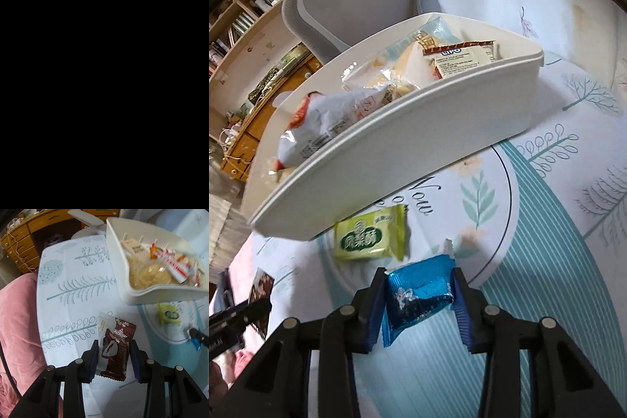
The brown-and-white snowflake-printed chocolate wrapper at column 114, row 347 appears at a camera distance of 4.0 inches.
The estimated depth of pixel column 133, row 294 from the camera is 5.3 inches.
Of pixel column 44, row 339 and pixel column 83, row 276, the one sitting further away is pixel column 83, row 276.
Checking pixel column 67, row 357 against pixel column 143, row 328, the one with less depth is pixel column 67, row 357.
